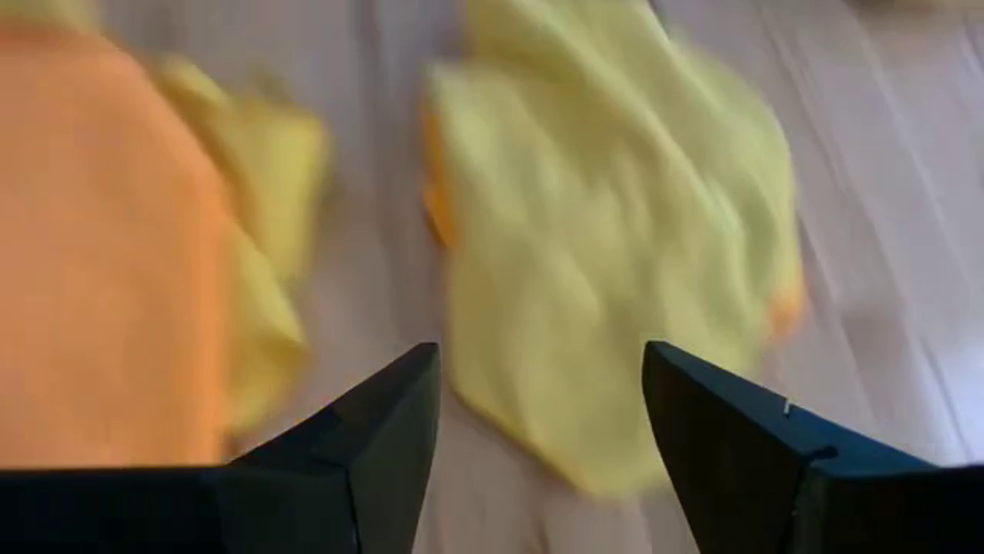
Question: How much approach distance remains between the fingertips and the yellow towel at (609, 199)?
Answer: 10.1 cm.

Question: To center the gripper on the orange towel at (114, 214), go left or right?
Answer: Left.

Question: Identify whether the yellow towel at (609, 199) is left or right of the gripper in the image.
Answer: Right.

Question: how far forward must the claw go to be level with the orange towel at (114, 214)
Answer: 7.2 cm.

